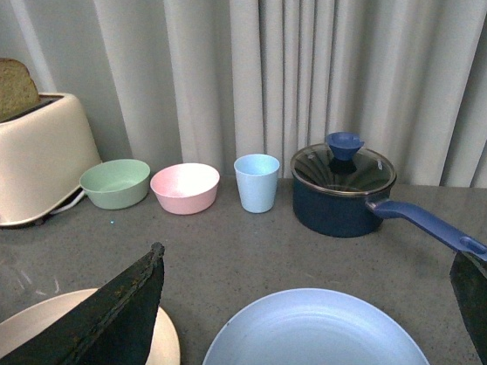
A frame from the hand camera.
Q1. From the camera's view, which side of the gripper, right or left, is the same side the long handle is on?
A1. Right

Q2. Which way should the camera turn, right or left, for the long handle to still be visible after whatever is at the centre of the current view has left the frame?
A2. Right

